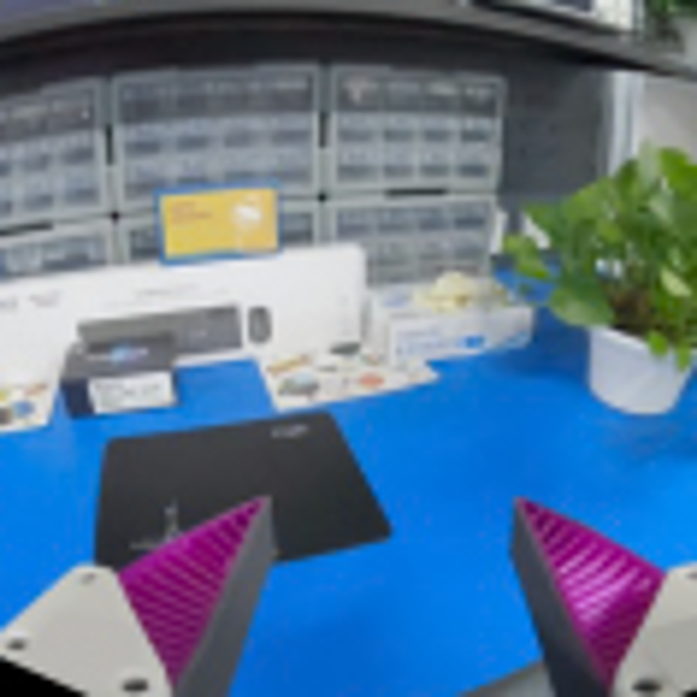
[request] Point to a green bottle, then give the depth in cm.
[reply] Not in frame.
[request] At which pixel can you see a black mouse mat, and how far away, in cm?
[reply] <245, 481>, 48.4 centimeters
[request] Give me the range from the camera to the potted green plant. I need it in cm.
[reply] ~44.9 centimeters.
